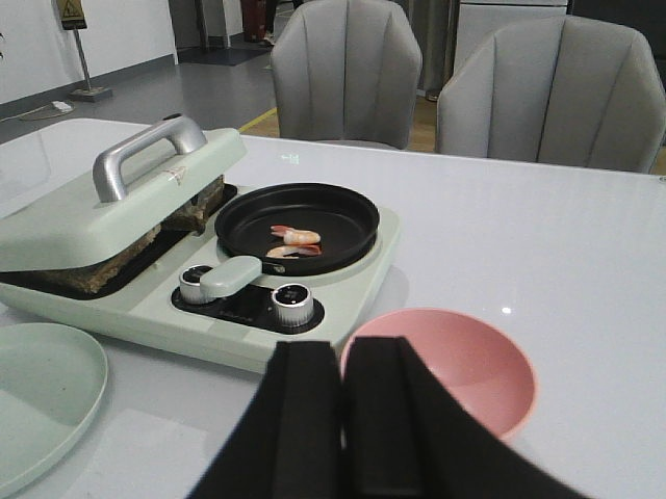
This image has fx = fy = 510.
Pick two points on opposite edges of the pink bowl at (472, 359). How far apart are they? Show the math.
True span ≈ 12.8 cm
Opposite edges: (363, 324), (535, 398)
Apparent span = √((535 - 363)² + (398 - 324)²) = 187 px
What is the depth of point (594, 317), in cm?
49.6
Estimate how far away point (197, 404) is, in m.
0.41
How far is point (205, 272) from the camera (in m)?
0.43
